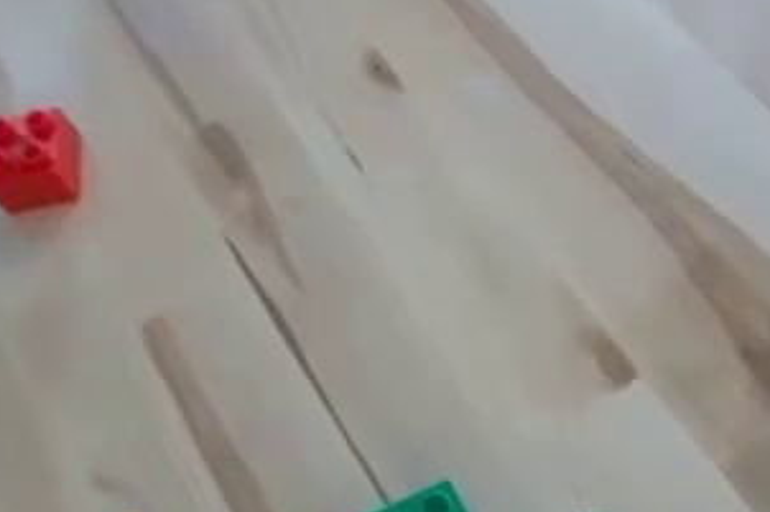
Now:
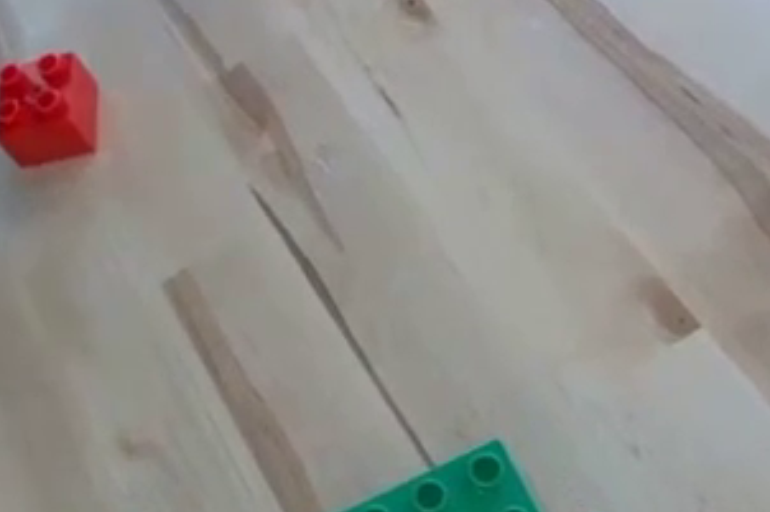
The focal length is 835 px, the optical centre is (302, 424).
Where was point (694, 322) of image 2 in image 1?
[634, 371]
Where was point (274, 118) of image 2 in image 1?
[248, 172]
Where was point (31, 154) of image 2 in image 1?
[17, 201]
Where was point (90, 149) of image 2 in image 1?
[73, 198]
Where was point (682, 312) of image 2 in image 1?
[623, 361]
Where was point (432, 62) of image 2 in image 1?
[394, 123]
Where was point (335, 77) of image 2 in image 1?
[304, 135]
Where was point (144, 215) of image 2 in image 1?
[122, 261]
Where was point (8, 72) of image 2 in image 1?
out of view
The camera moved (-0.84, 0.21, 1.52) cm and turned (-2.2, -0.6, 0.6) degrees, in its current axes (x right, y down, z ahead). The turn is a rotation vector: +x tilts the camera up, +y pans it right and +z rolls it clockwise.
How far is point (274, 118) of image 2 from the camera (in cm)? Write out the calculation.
Same point in image 1: (248, 172)
Lens distortion: small
With the camera's turn undone = (248, 172) rotated by (2.2, 0.6, -0.6) degrees = (253, 137)
Disparity in x = 253 - 274 = -21 px
Pixels from centre = 253 - 302 = -49 px
Depth = (focal length · move right - pixels from centre · move ahead) / disparity = (835 · (-0.84) - (-49) · 1.52) / (-21) = (-701.4 - (-74.48)) / (-21) = -626.92 / (-21) = 29.9 cm
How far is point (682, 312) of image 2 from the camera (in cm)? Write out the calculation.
Same point in image 1: (623, 361)
Lens distortion: small
With the camera's turn undone = (623, 361) rotated by (2.2, 0.6, -0.6) degrees = (633, 325)
Disparity in x = 633 - 682 = -49 px
Pixels from centre = 633 - 302 = 331 px
Depth = (focal length · move right - pixels from centre · move ahead) / disparity = (835 · (-0.84) - 331 · 1.52) / (-49) = (-701.4 - 503.12) / (-49) = -1204.52 / (-49) = 24.6 cm
